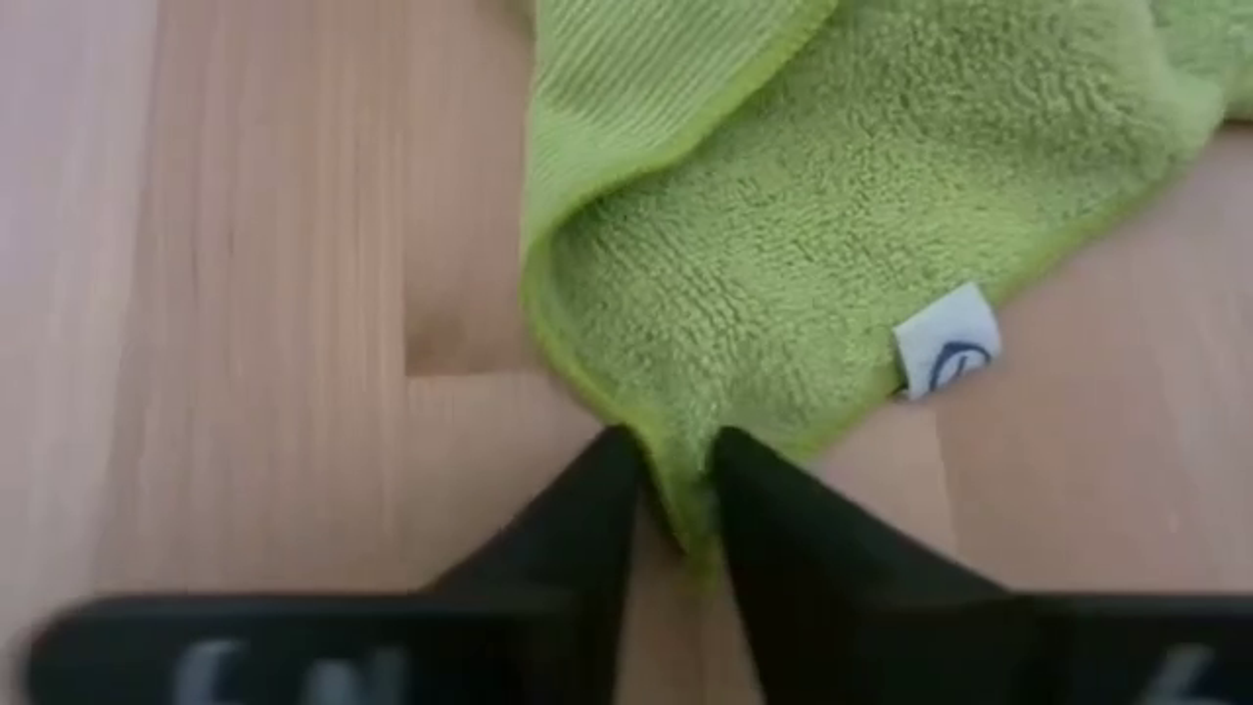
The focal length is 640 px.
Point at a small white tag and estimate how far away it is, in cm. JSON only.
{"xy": [948, 337], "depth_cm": 10.4}
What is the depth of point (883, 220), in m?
0.11
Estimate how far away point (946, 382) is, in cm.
10.3
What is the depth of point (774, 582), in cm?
7.4
